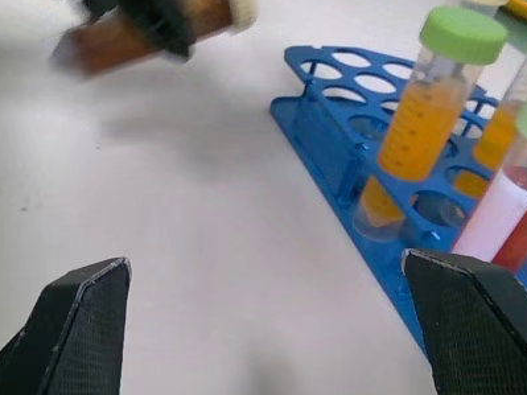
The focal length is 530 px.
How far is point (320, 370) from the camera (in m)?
0.216
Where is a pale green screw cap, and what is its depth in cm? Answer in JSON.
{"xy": [461, 35], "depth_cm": 20.3}
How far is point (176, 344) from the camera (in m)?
0.214
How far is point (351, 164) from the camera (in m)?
0.266
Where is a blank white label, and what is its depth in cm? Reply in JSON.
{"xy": [502, 206], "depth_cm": 18.4}
